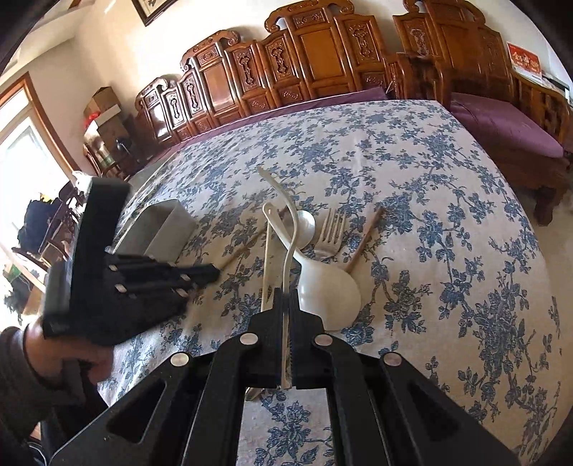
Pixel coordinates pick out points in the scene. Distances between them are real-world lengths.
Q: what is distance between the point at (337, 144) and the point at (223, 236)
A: About 264 millimeters
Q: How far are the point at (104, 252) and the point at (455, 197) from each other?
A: About 347 millimeters
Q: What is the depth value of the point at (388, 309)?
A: About 169 millimeters
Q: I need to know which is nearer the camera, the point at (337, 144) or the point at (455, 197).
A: The point at (455, 197)
